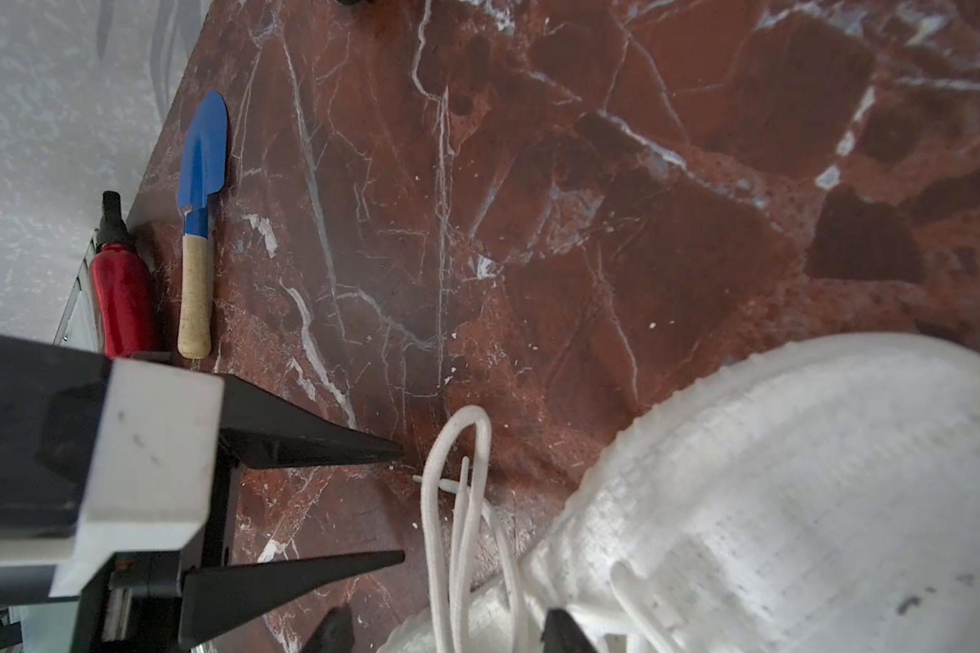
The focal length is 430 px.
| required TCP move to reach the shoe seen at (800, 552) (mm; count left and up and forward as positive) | (-93, +1, +18) |
